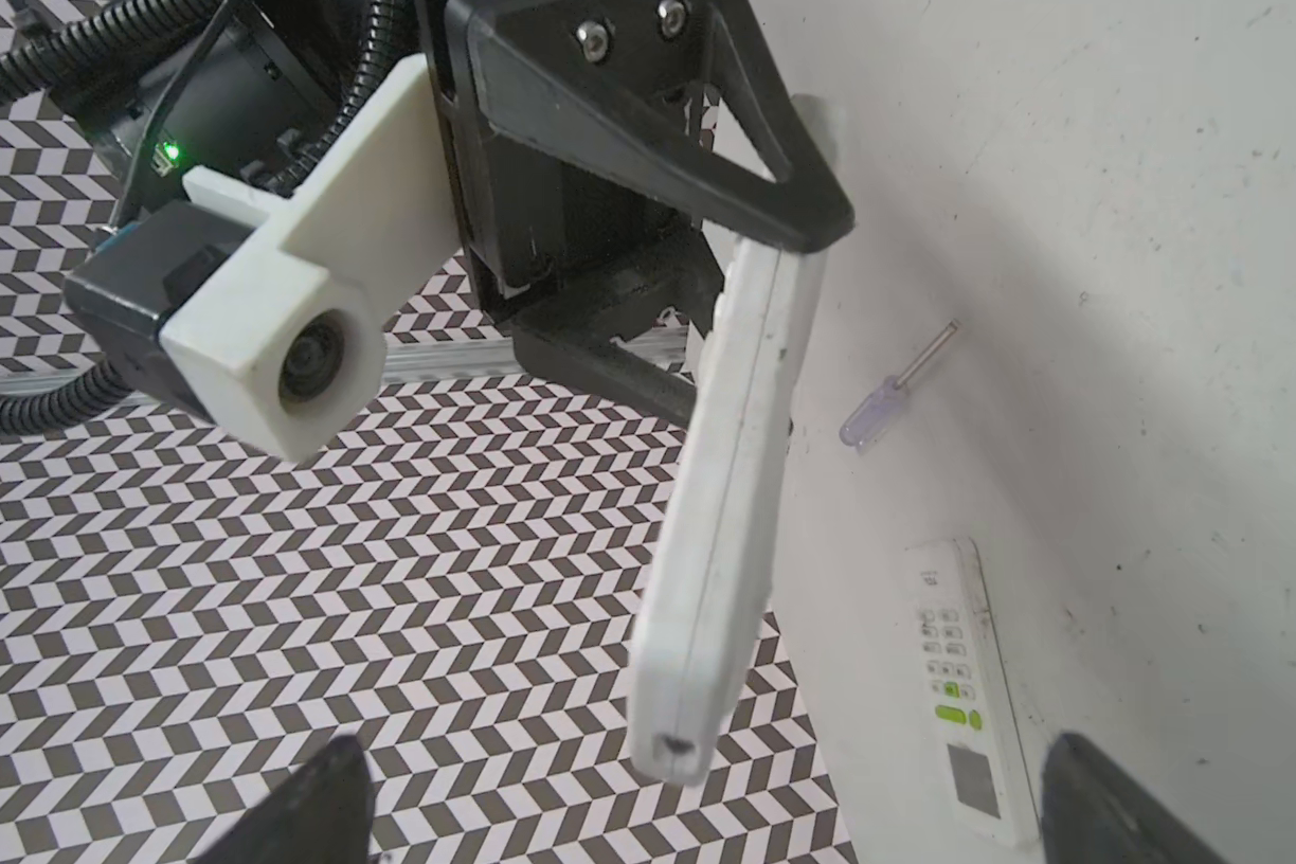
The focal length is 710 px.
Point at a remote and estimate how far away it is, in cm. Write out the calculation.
Pixel: (723, 523)
Edges: (669, 498), (775, 524)
Size in pixels = sqrt((775 - 669)^2 + (524 - 498)^2) = 109 px
Actual size: about 1.7 cm
Distance = focal length * actual size / size in pixels = 710 * 1.7 / 109 = 11.1 cm
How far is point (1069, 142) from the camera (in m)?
0.29
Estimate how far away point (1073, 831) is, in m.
0.08
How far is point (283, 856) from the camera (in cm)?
7.4
